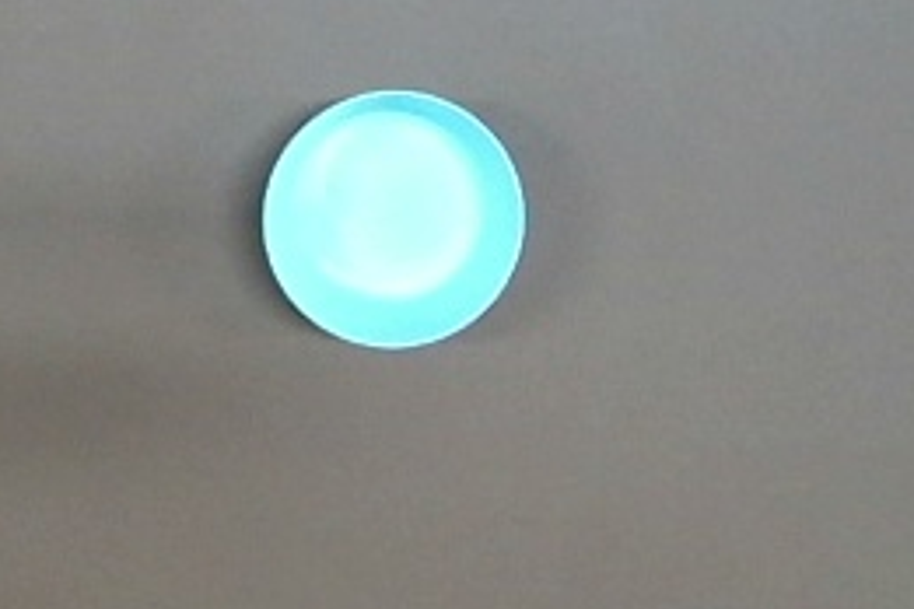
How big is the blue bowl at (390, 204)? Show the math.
Real size ~ 12.1 cm
Opposite edges: (264, 220), (523, 220)
Apparent size = 523 - 264 = 259 px
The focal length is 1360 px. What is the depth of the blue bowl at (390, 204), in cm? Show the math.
Distance = focal length * real size / apparent size = 1360 * 12.1 / 259 = 63.5 cm
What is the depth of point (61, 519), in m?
0.689
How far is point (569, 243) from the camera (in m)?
0.666
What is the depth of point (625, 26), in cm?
65.1
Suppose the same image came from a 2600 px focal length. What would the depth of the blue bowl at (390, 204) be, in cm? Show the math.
Distance = focal length * real size / apparent size = 2600 * 12.1 / 259 = 121.5 cm
